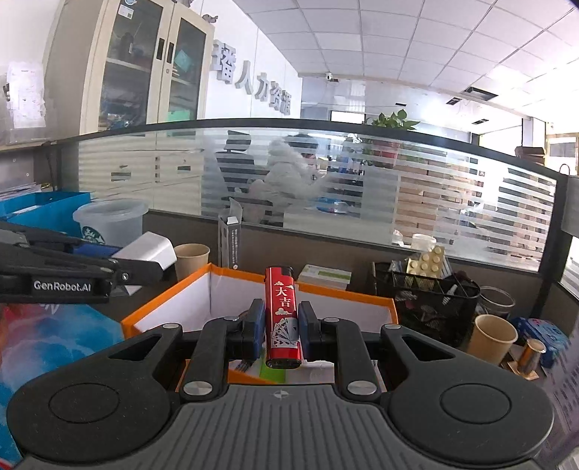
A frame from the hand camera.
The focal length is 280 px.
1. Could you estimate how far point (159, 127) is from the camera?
58.6 centimetres
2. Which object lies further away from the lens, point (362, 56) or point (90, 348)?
point (362, 56)
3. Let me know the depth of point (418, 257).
48.3 centimetres
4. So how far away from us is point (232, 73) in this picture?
232.4 centimetres
